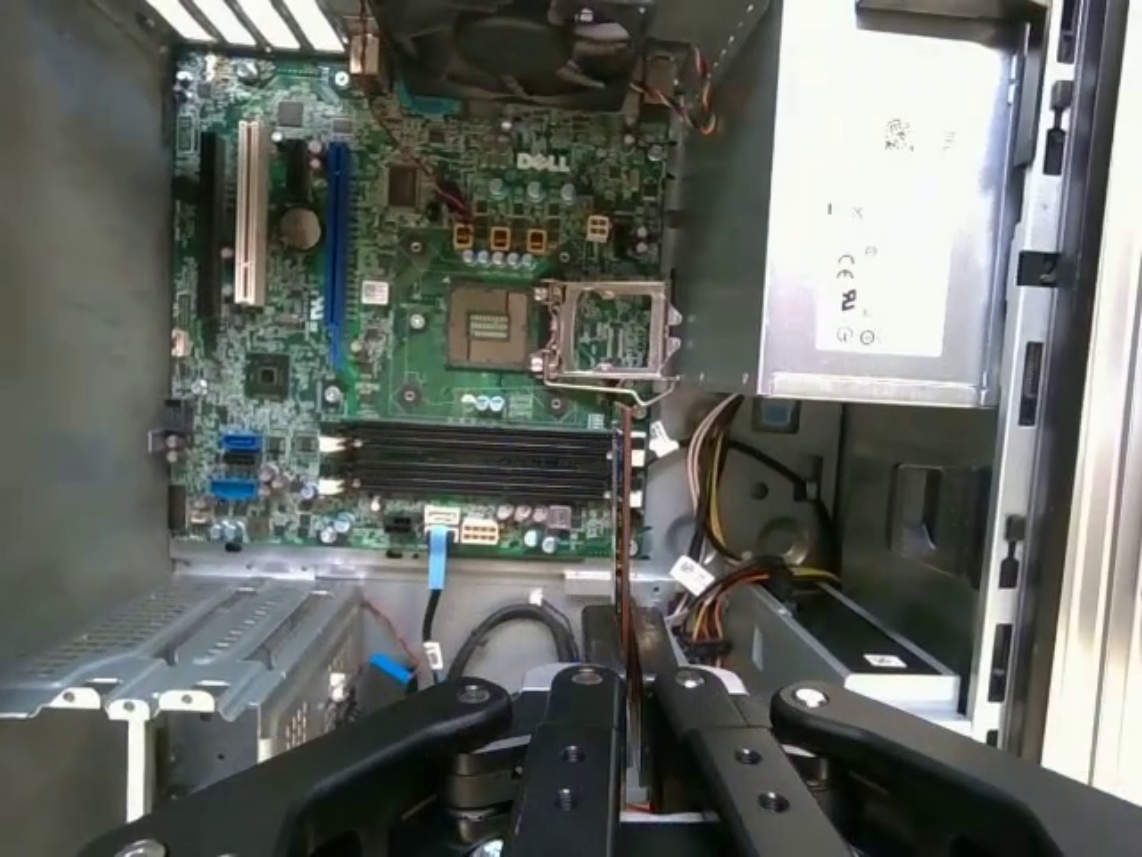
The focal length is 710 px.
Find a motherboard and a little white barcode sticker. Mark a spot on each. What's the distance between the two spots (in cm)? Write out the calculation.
Motherboard: at (398, 263), depth ≈ 35.7 cm
Little white barcode sticker: at (375, 290), depth ≈ 35.8 cm
Difference across the image ≈ 1.8 cm
Depth difference = 35.8 − 35.7 = 0.1 cm
Total distance = √(difference across the image² + depth difference²) = √(1.8² + 0.1²) = 1.8 cm
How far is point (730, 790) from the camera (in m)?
0.08
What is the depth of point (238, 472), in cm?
36.1
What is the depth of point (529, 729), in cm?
10.8
